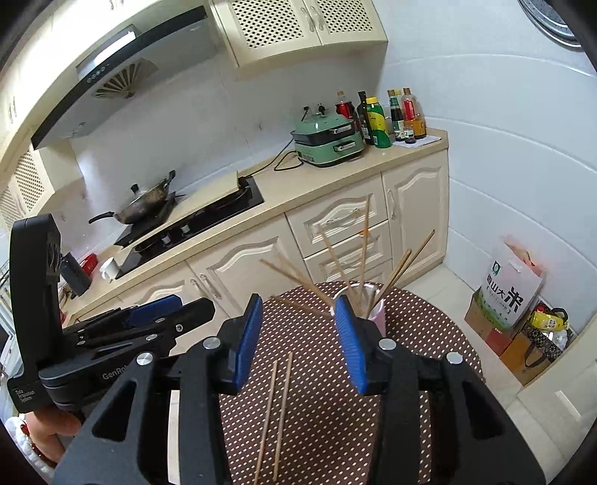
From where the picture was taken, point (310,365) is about 367 millimetres away.
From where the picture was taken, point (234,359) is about 73 millimetres away.
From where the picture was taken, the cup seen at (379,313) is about 299 millimetres away.
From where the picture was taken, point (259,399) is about 334 millimetres away.
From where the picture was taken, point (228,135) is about 1087 millimetres away.
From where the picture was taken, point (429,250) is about 1118 millimetres away.
